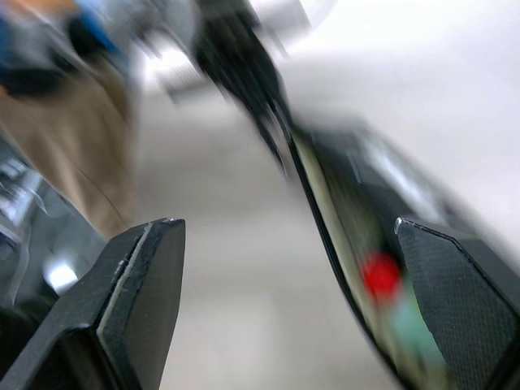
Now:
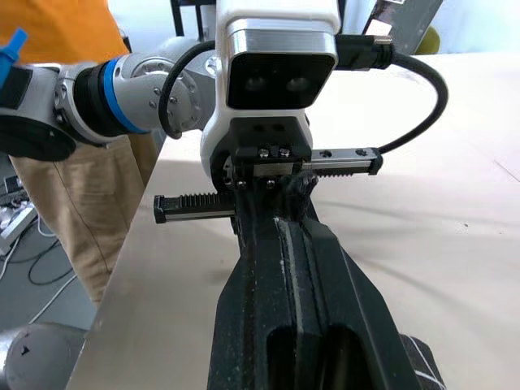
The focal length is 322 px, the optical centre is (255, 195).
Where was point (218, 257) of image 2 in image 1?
[207, 131]
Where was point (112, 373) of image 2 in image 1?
[155, 214]
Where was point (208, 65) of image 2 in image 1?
out of view
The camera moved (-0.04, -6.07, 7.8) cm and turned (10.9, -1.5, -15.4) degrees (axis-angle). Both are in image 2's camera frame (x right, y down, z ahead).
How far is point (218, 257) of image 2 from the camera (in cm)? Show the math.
In image 1: (207, 131)
Lens distortion: small
With the camera's turn undone = (207, 131) rotated by (-10.9, 1.5, 15.4) degrees = (227, 183)
Shift in y = 183 − 257 = -74 px
Pixels from centre = 183 − 195 = -12 px
Depth = (focal length × move down − pixels from centre × move ahead) / shift = (322 × (-6.07) − (-12) × 7.8) / (-74) = (-1954.54 − (-93.6)) / (-74) = -1860.94 / (-74) = 25.1 cm
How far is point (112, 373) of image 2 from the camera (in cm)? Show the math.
In image 1: (155, 214)
Lens distortion: small
With the camera's turn undone = (155, 214) rotated by (-10.9, 1.5, 15.4) degrees = (152, 249)
Shift in y = 249 − 373 = -124 px
Pixels from centre = 249 − 195 = 54 px
Depth = (focal length × move down − pixels from centre × move ahead) / shift = (322 × (-6.07) − 54 × 7.8) / (-124) = (-1954.54 − 421.2) / (-124) = -2375.74 / (-124) = 19.2 cm
